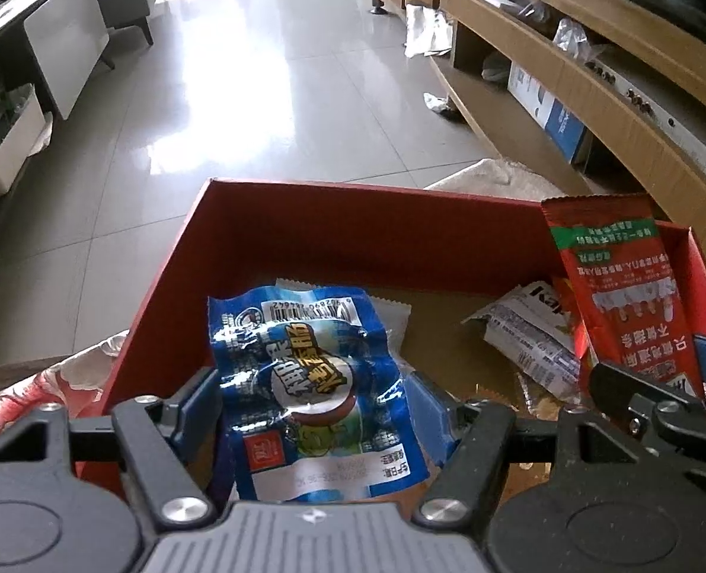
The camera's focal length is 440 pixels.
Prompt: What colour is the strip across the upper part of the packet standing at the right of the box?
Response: The strip is green.

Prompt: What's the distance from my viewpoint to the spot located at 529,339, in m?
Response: 0.192 m.

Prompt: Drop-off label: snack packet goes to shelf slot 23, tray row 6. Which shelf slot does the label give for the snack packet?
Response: The label gives shelf slot 23.

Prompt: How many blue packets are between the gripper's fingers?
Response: One

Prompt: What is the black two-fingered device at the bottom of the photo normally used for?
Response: Gripping and picking things up

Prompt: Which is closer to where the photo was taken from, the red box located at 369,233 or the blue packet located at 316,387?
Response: The blue packet.

